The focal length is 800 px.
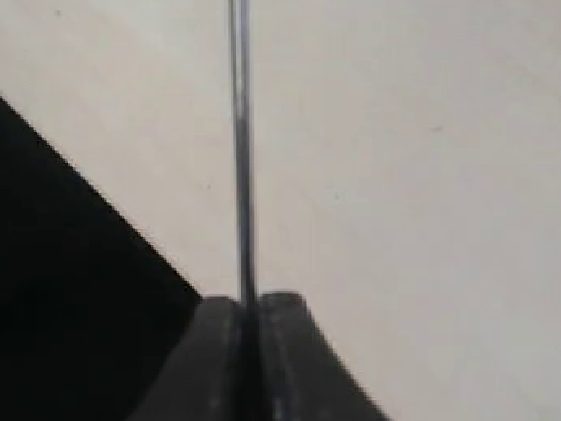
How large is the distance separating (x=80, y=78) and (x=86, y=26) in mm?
15

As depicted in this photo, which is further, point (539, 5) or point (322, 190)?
point (322, 190)

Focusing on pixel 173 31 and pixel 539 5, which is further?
pixel 173 31

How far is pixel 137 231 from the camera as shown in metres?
0.229

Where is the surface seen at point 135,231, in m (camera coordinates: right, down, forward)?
(-0.042, 0.006, 0.231)

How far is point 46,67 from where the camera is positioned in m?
0.233

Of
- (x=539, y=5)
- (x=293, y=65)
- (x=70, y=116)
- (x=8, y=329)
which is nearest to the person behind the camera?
(x=539, y=5)

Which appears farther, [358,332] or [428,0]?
[358,332]

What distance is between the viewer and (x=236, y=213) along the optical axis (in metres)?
0.213

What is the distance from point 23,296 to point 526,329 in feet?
0.554

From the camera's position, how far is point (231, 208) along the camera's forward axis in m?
0.213

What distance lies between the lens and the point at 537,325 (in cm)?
18.4

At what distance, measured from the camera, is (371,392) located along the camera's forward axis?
20.4 centimetres

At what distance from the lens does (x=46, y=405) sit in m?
0.246

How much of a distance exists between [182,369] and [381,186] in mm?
108

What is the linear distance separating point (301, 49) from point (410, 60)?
28 millimetres

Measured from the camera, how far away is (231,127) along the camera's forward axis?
0.687ft

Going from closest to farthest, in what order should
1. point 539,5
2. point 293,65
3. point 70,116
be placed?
point 539,5, point 293,65, point 70,116

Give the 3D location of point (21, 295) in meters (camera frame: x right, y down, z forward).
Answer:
(-0.089, 0.029, 0.276)

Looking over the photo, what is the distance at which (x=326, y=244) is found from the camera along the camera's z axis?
20.3 centimetres

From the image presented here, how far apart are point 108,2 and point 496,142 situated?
0.113 metres

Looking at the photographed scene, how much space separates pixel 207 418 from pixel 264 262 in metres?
0.126

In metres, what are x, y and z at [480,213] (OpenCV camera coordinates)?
(0.045, 0.001, 0.185)
